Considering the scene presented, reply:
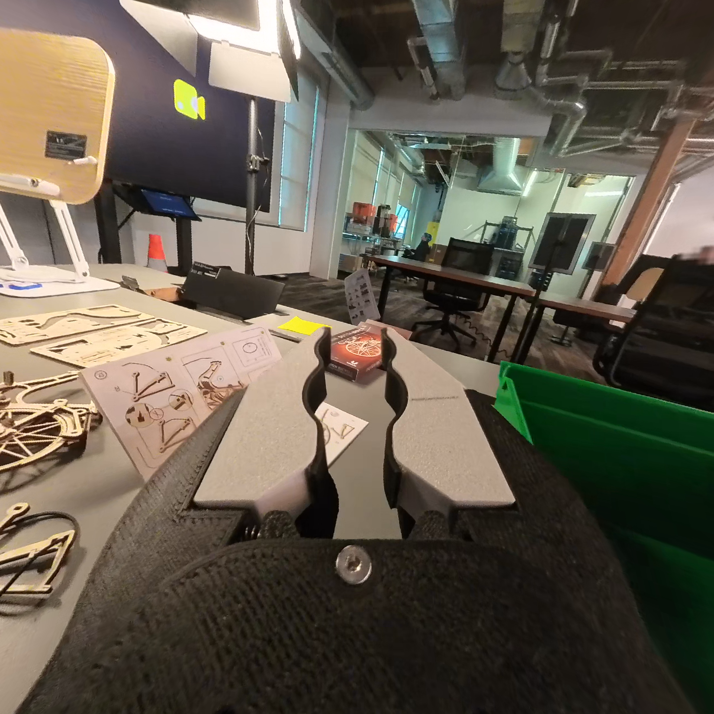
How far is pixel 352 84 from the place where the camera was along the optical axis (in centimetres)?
405.1

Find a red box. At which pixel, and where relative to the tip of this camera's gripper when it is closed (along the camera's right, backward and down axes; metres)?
(359, 355), offset (0.004, -0.266, 0.012)

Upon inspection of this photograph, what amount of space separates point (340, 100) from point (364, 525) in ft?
19.772

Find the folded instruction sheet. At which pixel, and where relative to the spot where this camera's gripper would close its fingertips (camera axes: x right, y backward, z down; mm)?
(174, 394), offset (-141, -79, 42)

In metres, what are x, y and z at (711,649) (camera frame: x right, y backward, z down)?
(0.188, -0.159, 0.155)

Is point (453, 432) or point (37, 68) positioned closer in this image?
point (453, 432)

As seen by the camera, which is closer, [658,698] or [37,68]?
[658,698]

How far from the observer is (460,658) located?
41mm

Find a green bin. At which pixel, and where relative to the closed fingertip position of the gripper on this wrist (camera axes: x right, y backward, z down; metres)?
(618, 463), offset (0.189, -0.063, 0.091)

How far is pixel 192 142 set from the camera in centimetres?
160.4

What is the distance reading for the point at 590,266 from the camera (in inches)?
139.21

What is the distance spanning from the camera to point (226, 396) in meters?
0.263

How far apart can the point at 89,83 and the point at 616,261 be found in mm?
5222

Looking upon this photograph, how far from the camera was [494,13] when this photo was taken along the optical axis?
9.799ft

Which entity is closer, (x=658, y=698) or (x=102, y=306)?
(x=658, y=698)

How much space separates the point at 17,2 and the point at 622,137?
549.8 centimetres

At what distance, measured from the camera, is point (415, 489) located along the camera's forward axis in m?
0.068

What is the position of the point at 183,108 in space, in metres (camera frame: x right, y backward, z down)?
(-0.874, -1.508, -1.254)

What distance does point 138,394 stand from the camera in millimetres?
215

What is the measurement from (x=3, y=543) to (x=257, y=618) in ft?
0.674
